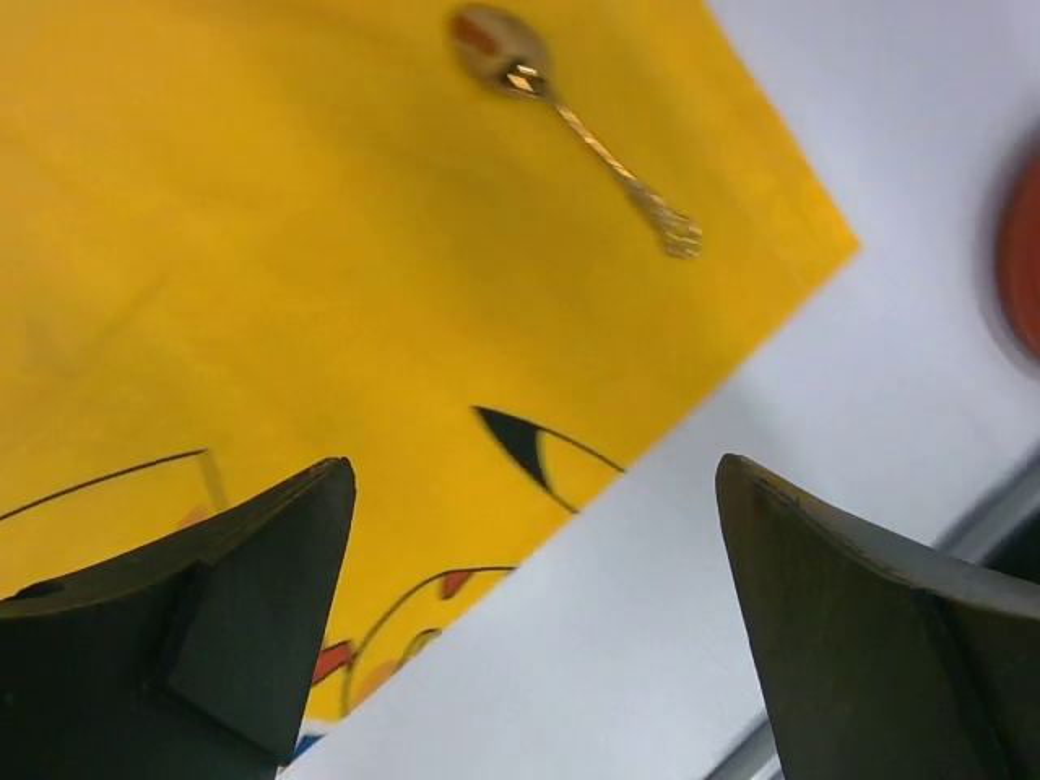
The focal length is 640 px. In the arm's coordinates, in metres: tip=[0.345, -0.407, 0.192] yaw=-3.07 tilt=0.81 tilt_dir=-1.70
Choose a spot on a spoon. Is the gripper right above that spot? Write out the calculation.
Spoon: at (504, 52)
Where the gripper would land: (464, 403)
Error right in the image: about 0.019 m
Error up in the image: about 0.164 m
Image right, in the arm's axes = (cos(yaw), sin(yaw)) = (cos(-3.07), sin(-3.07)) = (-0.997, -0.072)
Image up, in the arm's axes = (-sin(yaw), cos(yaw)) = (0.072, -0.997)
Move = error right * image right + error up * image up = 0.019 * (-0.997, -0.072) + 0.164 * (0.072, -0.997) = (-0.007, -0.165) m
New position = tip + move = (0.345, -0.407) + (-0.007, -0.165) = (0.338, -0.572) m
Distance to move = sqrt((-0.007)^2 + (-0.165)^2) = 0.165 m
Lined up (within 0.02 m)? 0.165 >= 0.02, so no
